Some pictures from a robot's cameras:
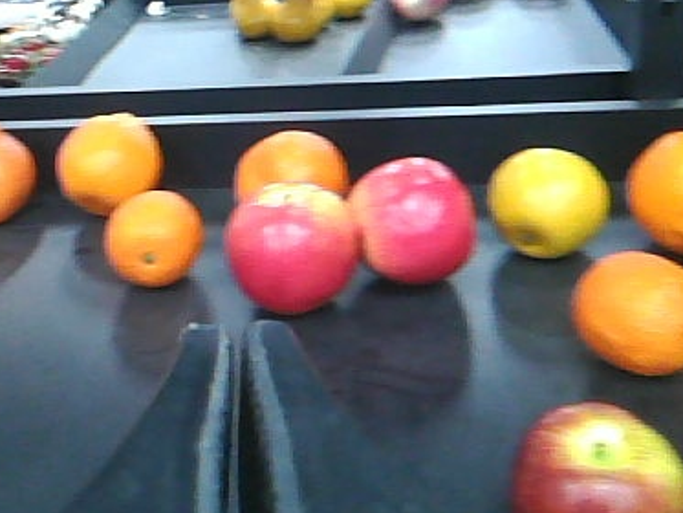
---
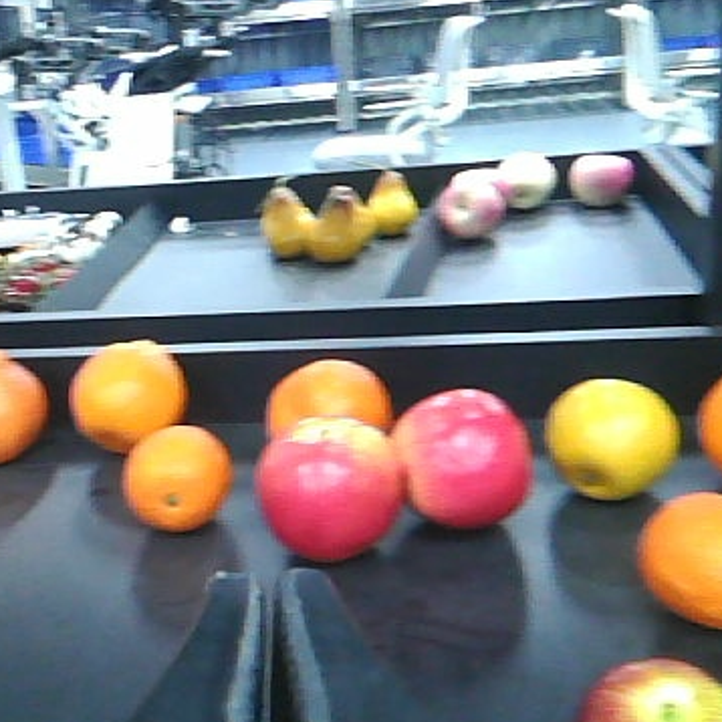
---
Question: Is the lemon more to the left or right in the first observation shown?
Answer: right

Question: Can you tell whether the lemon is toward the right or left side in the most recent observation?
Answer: right

